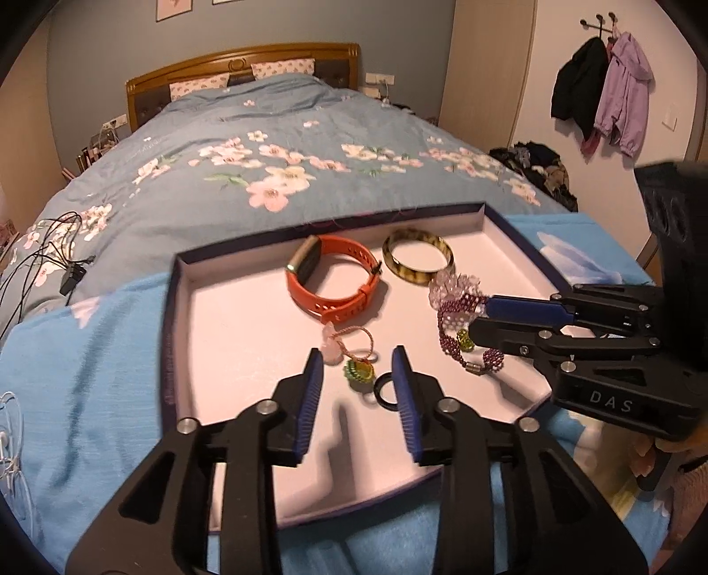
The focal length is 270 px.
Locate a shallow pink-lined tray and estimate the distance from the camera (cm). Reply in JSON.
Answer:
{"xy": [171, 336], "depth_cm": 13.6}

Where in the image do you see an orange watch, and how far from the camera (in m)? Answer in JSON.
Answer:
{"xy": [332, 283], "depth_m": 0.203}

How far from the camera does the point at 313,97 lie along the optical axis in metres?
1.282

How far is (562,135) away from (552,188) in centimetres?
41.1

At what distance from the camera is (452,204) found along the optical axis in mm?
248

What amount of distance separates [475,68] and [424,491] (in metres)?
2.488

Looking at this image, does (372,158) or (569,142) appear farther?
(569,142)

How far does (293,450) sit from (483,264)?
22.7cm

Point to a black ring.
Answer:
(385,392)

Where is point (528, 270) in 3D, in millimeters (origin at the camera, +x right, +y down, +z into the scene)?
(165, -15, 224)

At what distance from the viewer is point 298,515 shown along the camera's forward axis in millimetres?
92

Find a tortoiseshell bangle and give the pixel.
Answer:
(418,259)

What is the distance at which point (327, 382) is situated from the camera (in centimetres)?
15.0

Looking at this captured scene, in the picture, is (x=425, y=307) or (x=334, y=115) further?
(x=334, y=115)

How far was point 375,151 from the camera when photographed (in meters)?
0.710

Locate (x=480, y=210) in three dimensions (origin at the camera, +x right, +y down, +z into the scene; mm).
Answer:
(131, -80, 261)

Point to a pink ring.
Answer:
(350, 345)

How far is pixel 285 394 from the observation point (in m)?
0.091

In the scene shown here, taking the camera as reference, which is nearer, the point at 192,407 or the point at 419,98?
the point at 192,407

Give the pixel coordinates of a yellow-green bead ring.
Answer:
(361, 372)

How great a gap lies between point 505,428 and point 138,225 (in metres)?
0.494

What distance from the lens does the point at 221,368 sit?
0.148 meters

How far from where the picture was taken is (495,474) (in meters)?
0.113
